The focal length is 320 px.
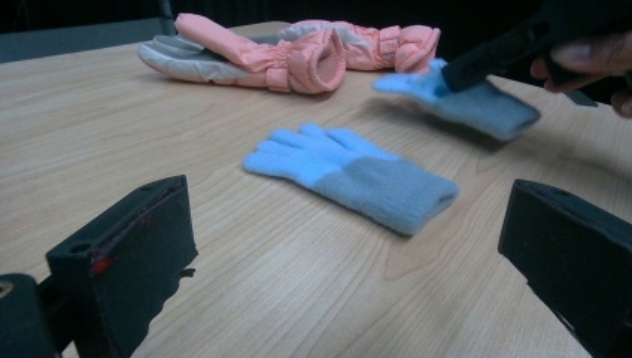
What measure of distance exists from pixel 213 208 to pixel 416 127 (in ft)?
0.614

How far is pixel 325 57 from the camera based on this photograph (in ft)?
1.033

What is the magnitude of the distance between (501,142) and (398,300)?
0.193 metres

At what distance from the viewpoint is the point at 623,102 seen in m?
0.208

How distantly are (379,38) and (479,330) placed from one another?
0.337 meters

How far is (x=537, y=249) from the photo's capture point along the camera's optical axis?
7.9cm

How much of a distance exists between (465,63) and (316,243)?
0.180 metres

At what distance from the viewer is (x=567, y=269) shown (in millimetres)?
71

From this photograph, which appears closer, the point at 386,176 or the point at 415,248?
the point at 415,248

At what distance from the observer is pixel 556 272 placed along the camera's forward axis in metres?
0.074

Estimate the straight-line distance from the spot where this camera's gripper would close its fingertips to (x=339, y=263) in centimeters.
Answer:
5.9

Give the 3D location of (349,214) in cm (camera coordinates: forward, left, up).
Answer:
(18.9, -2.1, -2.1)

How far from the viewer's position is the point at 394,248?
0.555 ft

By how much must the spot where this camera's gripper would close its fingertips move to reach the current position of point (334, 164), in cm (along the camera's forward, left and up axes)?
(9.4, -0.2, 1.5)

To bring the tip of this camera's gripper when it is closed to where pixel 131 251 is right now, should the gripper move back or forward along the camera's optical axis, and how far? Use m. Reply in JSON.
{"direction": "back", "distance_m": 0.046}

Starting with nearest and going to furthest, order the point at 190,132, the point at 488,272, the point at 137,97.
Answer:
the point at 488,272 → the point at 190,132 → the point at 137,97

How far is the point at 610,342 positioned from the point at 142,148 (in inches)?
10.14

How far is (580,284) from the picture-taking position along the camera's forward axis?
68mm

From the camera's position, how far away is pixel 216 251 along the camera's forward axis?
16.2 cm

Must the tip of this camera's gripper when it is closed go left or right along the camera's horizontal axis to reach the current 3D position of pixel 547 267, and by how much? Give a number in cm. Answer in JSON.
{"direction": "right", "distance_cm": 4.5}

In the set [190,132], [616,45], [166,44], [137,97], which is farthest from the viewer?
[166,44]

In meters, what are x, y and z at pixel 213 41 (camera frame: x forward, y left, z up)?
(0.309, 0.097, 0.132)

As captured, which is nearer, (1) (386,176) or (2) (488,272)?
(2) (488,272)

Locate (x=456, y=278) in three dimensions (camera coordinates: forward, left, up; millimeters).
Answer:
(156, -69, -48)

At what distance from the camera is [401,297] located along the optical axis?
146 millimetres

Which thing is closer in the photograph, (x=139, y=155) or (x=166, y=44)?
(x=139, y=155)

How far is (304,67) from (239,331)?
0.229 meters
